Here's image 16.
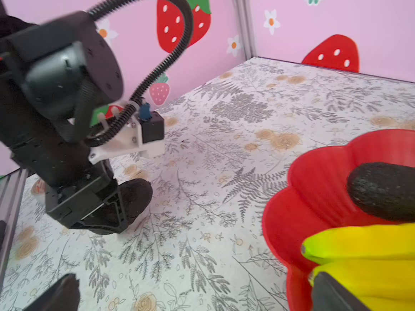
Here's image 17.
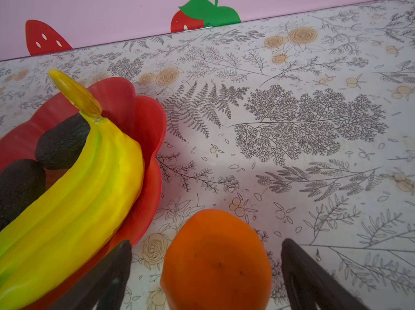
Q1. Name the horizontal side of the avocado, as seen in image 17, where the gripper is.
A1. right

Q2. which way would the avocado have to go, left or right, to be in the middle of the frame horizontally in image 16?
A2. left

